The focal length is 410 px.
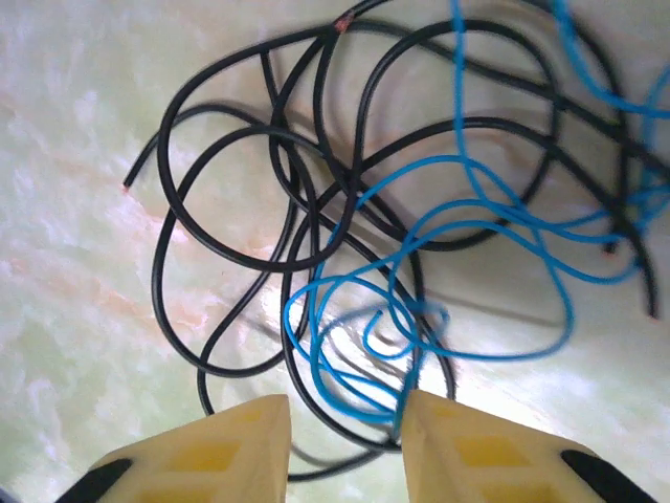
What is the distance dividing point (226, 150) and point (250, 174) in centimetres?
1.3

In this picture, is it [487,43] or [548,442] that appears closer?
[548,442]

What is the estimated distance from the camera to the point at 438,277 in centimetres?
13.7

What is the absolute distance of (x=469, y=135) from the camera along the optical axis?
0.126m

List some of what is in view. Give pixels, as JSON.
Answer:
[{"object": "black cable", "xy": [208, 241]}]

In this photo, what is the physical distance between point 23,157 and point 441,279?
19.1 centimetres

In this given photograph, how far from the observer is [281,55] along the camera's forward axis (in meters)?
0.140

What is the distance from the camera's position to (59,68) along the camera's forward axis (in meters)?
0.169

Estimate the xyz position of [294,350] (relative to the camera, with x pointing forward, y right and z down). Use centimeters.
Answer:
(15.8, -1.7, 3.8)

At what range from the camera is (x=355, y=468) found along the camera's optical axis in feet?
0.523

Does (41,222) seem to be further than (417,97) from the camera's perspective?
Yes

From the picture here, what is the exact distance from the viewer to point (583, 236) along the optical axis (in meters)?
0.121

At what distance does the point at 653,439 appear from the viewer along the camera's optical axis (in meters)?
0.125

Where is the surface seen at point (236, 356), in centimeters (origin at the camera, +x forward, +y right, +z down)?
(16.7, -4.2, 4.3)

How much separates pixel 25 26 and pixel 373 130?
15.8 centimetres

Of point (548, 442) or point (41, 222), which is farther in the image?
point (41, 222)

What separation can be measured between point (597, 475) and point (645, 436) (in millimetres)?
94

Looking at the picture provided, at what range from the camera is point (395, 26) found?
0.413ft
